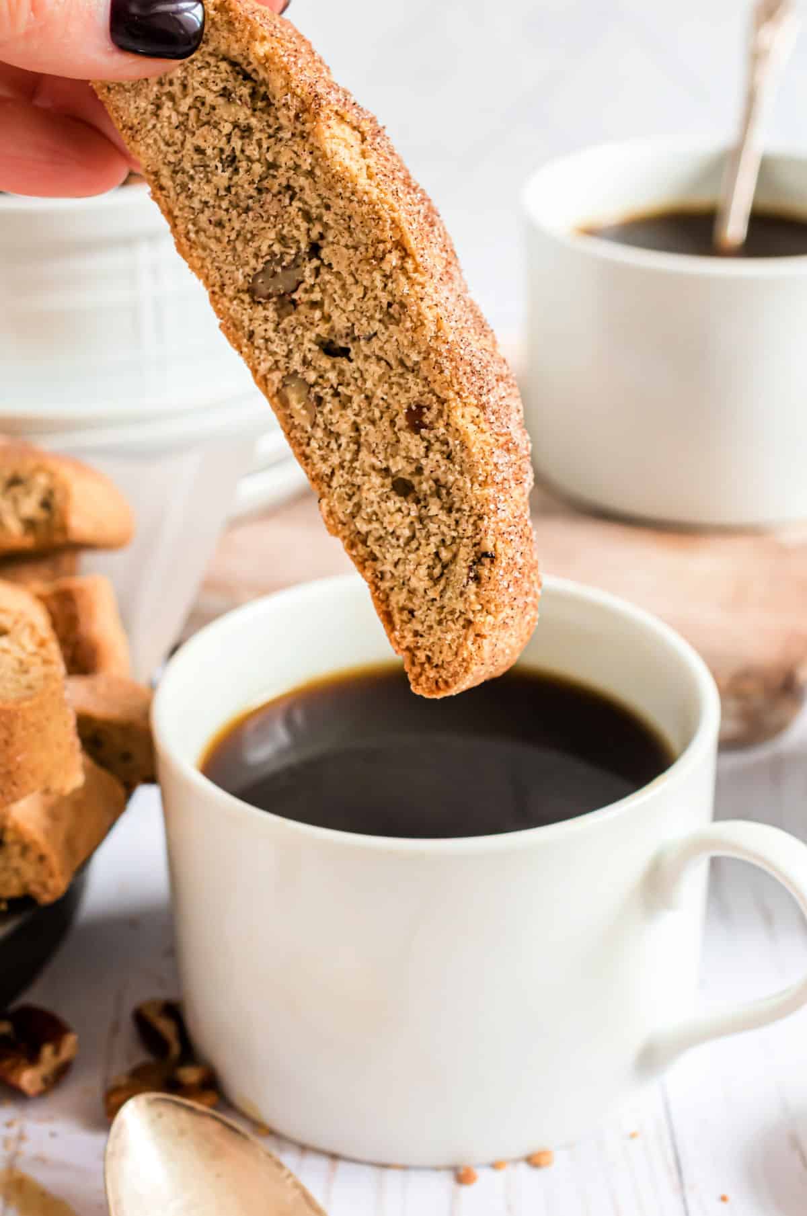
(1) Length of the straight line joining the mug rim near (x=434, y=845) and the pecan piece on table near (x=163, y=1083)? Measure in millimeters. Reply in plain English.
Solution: distance from the mug rim near (x=434, y=845) to the pecan piece on table near (x=163, y=1083) is roughly 71 mm
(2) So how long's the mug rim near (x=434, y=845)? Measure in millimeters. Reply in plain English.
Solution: Physically, the mug rim near (x=434, y=845) is about 85 mm in length.
